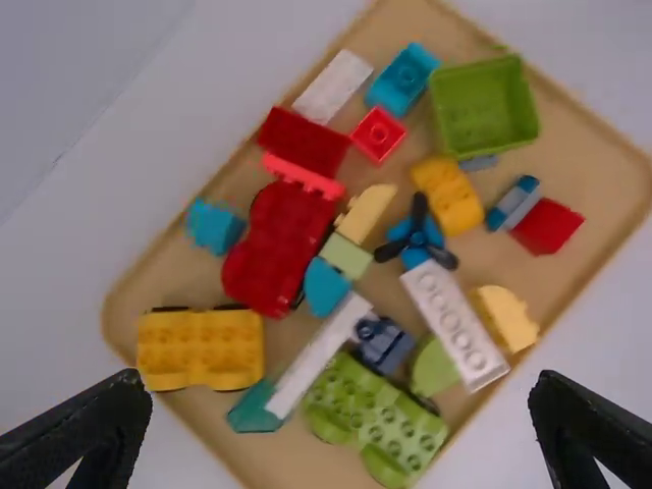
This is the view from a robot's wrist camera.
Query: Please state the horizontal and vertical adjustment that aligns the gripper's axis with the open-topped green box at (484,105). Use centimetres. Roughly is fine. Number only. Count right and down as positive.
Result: [10, -4]
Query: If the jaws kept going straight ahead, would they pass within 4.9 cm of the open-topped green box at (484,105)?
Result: no
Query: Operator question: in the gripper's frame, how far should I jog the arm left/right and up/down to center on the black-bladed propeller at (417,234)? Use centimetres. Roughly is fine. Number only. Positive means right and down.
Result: [6, 5]
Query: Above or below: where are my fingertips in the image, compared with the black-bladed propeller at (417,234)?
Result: below
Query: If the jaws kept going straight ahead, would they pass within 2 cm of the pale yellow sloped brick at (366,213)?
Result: no
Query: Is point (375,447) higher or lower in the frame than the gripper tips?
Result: lower
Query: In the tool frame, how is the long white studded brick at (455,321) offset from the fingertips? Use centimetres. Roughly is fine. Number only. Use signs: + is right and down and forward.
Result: [9, 10, 16]
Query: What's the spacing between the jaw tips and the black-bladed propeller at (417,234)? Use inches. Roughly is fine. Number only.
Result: 8
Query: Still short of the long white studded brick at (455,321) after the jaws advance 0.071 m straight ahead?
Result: yes
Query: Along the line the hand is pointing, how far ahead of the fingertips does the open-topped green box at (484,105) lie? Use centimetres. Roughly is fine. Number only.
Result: 22
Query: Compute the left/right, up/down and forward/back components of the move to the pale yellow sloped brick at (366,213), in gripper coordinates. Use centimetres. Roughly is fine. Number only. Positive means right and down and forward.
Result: [2, 3, 20]
